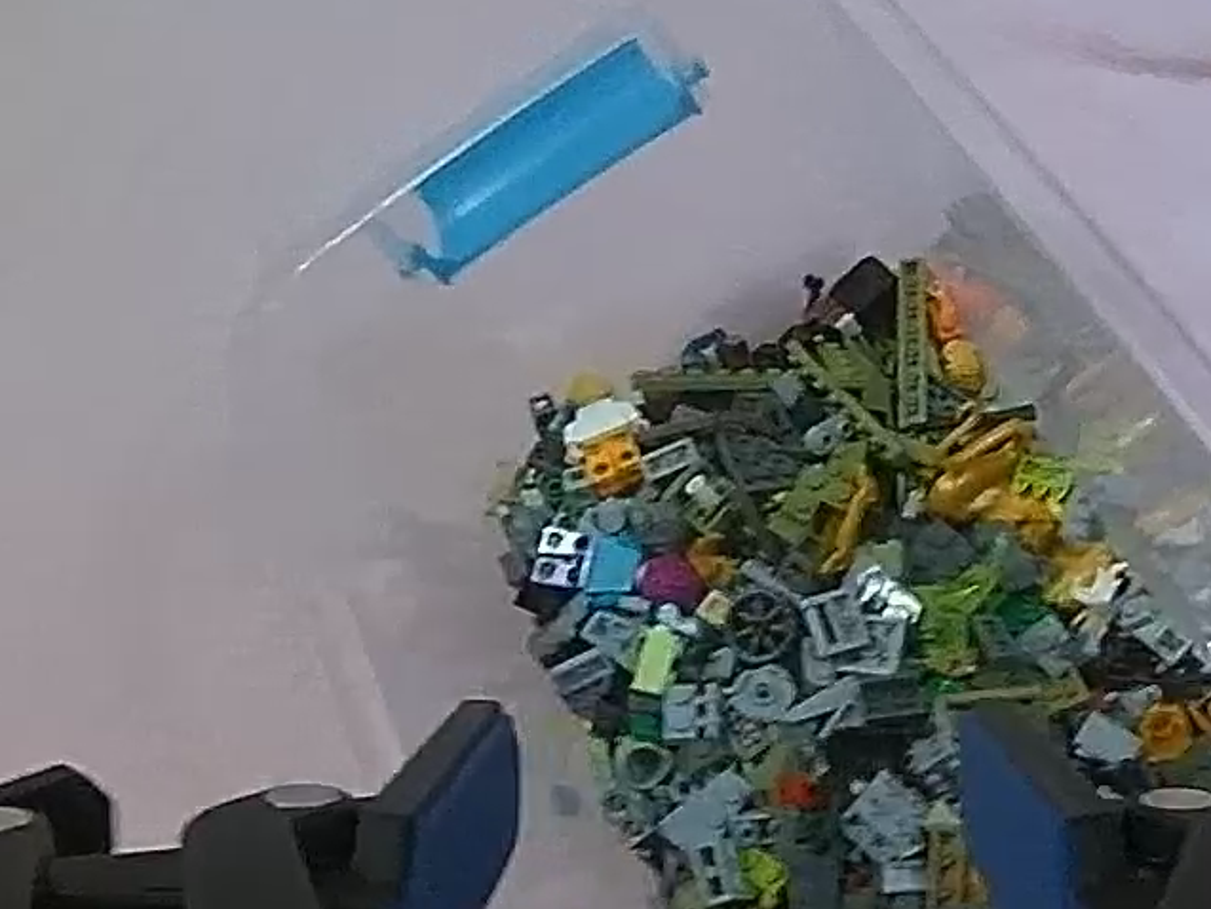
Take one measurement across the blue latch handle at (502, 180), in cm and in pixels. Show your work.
True size ≈ 10.0 cm
Opposite edges: (390, 258), (681, 57)
Apparent size = √((681 - 390)² + (258 - 57)²) = 354 px
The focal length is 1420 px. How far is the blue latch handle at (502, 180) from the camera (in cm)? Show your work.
Depth = focal length · true size / apparent size = 1420 · 10.0 / 354 = 40.1 cm
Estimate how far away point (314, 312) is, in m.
0.545
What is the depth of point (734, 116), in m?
0.396
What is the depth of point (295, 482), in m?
0.505
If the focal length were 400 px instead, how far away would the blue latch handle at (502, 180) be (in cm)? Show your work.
Depth = focal length · true size / apparent size = 400 · 10.0 / 354 = 11.3 cm
